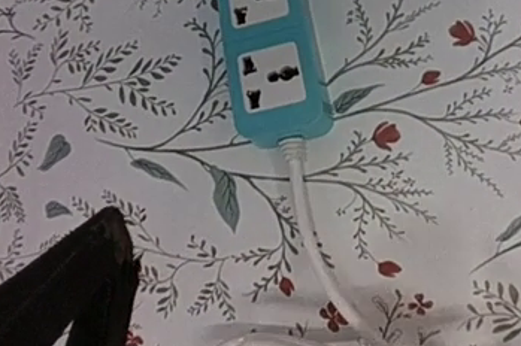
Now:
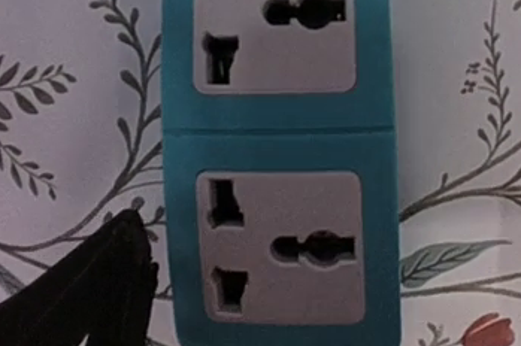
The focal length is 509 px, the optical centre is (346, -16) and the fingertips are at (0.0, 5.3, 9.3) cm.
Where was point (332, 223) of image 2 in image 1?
[288, 62]
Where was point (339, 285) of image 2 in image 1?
[294, 87]
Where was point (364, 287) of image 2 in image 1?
[304, 85]
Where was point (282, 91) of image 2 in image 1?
[264, 20]
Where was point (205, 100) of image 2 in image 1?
[237, 30]
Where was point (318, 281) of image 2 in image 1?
[286, 87]
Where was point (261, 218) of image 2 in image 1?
[262, 67]
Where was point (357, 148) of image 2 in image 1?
[293, 33]
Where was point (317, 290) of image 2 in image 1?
[286, 90]
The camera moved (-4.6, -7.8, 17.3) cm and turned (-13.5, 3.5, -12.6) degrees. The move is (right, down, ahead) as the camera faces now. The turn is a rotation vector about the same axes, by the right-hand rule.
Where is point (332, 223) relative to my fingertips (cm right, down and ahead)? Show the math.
Same point in image 1: (288, 62)
Lens distortion: large, but it mostly cancels out here
With the camera's turn undone = (288, 62) rotated by (13.5, -3.5, 12.6) degrees = (254, -76)
Shift in y = -76 - 223 = -299 px
Pixels from centre = -76 - (-16) = -60 px
Depth = (focal length × move down - pixels from centre × move ahead) / shift = (509 × (-7.8) - (-60) × 17.3) / (-299) = (-3970.2 - (-1038)) / (-299) = -2932.2 / (-299) = 9.8 cm
Right of the camera ≈ -0.3 cm
Down from the camera ≈ 5.0 cm
From the fingertips = (right, down, depth) - fingertips = (-0.3, 5.0, 9.8) - (0.0, 5.3, 9.3) = (-0.3, -0.3, 0.5) cm
Would the fingertips close on that exact spot? maybe
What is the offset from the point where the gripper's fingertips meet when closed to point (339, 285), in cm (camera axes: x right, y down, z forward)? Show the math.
Same point in image 1: (294, 87)
Lens distortion: too large to triangulate
Estimated depth ≈ 9.1 cm
Right of the camera ≈ -0.1 cm
Down from the camera ≈ 6.1 cm
From the fingertips = (right, down, depth) - fingertips = (-0.1, 6.1, 9.1) - (0.0, 5.3, 9.3) = (-0.1, 0.8, -0.2) cm
Would the fingertips close on that exact spot? yes
